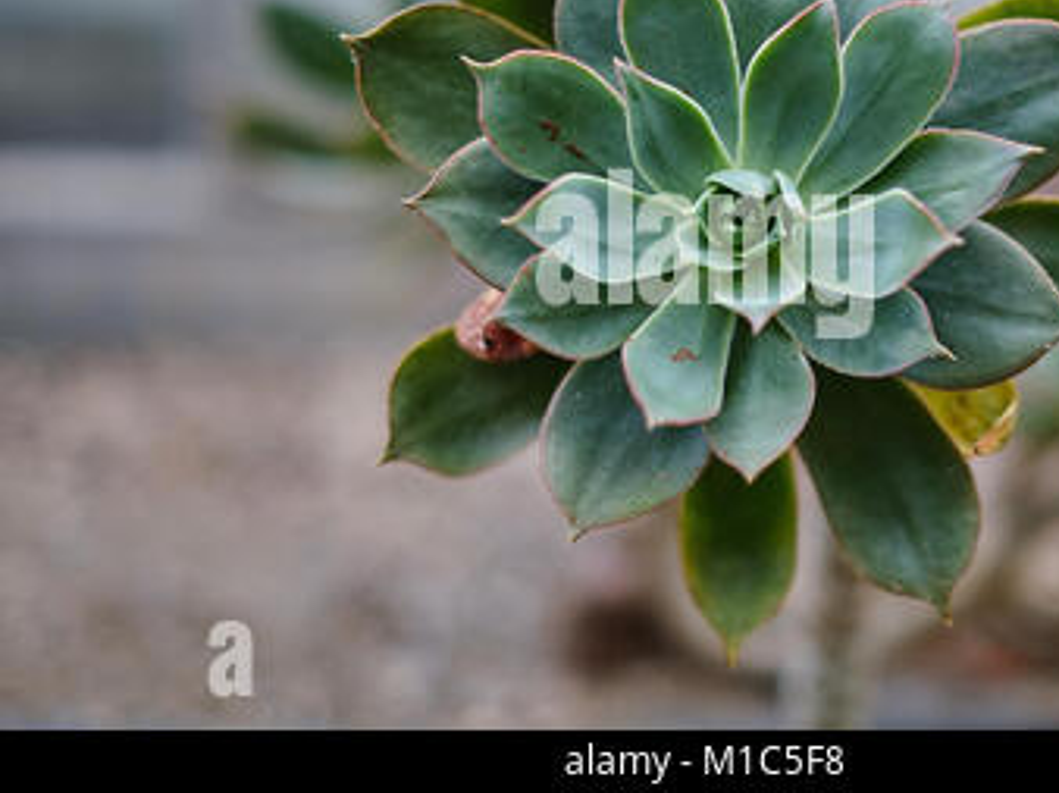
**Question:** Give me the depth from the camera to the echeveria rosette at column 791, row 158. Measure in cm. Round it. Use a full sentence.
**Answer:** Looking through the camera, the echeveria rosette at column 791, row 158 is about 34 centimeters away.

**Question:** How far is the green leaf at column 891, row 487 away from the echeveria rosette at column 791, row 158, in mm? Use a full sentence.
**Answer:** The 3D distance between the green leaf at column 891, row 487 and the echeveria rosette at column 791, row 158 comes to 65 millimeters.

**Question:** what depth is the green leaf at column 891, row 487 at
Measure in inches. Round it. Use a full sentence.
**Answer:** The green leaf at column 891, row 487 lies at roughly 13 inches from the camera.

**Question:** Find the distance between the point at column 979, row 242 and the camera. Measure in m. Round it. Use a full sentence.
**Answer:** The depth of the point at column 979, row 242 is 0.33 meters.

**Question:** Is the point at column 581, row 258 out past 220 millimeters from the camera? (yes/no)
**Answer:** Yes

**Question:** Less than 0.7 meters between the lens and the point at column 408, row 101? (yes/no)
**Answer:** Yes

